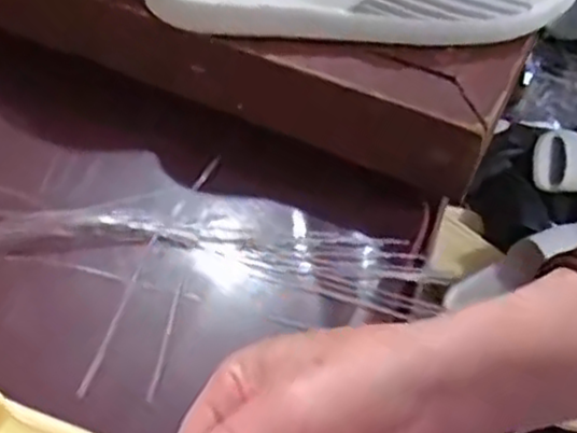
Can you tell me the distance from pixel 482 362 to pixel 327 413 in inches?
2.66

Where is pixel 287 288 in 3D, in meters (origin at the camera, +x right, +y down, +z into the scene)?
(0.000, 0.041, 0.461)

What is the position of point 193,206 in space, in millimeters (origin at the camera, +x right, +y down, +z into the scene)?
(-59, -7, 491)

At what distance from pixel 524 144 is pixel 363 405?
1.24m

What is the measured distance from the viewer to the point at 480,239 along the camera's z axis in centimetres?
131.5

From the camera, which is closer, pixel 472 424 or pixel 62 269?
pixel 472 424

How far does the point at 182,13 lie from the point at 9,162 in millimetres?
149

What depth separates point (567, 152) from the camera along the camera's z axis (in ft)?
4.67

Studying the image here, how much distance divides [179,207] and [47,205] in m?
0.08

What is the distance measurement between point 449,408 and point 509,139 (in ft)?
3.98

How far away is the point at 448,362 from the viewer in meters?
0.30

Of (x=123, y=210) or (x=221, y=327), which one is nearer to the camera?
(x=221, y=327)

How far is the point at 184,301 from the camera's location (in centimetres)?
44.8

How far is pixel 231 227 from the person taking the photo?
0.48 metres

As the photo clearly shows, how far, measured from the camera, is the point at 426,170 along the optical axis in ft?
1.56

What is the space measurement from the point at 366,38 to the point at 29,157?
0.23 meters

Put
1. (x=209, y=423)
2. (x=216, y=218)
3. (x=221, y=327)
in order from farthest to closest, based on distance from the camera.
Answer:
(x=216, y=218), (x=221, y=327), (x=209, y=423)

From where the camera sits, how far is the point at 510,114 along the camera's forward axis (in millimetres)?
1567

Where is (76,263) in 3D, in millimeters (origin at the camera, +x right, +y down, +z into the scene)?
(-123, 27, 466)

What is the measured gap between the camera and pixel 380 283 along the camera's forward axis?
46.3 cm

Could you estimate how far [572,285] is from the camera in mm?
349

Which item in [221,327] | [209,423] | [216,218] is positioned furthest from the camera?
[216,218]
